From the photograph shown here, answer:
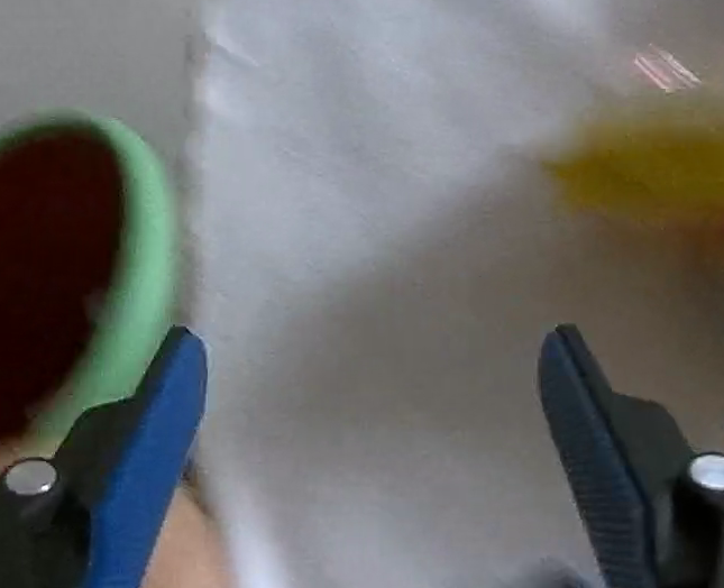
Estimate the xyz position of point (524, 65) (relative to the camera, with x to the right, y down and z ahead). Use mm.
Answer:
(80, -109, 315)

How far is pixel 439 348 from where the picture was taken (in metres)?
0.272

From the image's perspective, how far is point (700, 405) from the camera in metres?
0.232

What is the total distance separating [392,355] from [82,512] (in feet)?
0.680

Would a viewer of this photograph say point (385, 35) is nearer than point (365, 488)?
No

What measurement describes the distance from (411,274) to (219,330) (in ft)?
0.289

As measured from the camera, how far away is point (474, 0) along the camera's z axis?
342 millimetres

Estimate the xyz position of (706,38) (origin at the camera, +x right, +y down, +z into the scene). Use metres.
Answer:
(0.169, -0.118, 0.289)

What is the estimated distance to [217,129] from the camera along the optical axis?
0.354m

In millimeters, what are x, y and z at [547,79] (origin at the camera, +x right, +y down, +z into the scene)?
(89, -100, 309)

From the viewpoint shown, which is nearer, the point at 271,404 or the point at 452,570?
the point at 452,570

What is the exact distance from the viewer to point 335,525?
0.254m

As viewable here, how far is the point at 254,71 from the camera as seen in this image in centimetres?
36.6

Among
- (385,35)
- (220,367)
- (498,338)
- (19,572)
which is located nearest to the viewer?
(19,572)

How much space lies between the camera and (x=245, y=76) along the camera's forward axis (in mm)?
366

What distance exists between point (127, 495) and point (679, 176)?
0.180 meters

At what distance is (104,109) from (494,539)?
49.9 centimetres

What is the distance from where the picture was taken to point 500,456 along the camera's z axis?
24.8 centimetres

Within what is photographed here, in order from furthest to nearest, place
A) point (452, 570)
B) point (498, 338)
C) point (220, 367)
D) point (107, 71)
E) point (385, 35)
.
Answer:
point (107, 71) > point (385, 35) > point (220, 367) > point (498, 338) > point (452, 570)

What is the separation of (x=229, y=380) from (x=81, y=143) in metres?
0.175

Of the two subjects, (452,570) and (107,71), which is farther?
(107,71)

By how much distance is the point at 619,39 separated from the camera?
1.000 feet

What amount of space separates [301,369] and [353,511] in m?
0.064
